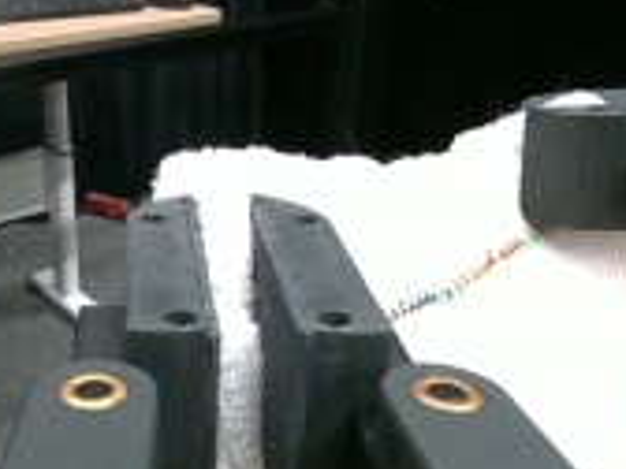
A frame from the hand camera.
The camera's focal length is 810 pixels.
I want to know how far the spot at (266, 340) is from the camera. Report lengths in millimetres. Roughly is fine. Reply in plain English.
Looks like 92 mm.
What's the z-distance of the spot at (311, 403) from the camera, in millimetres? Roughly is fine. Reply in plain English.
That's 80 mm.
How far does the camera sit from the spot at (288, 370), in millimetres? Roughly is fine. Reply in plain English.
83 mm.
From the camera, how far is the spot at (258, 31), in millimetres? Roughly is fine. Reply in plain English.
1324 mm.
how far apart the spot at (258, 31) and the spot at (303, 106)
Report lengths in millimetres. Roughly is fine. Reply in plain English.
It comes to 228 mm.
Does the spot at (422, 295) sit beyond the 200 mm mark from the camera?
Nope.
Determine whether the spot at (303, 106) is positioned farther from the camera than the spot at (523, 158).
Yep.
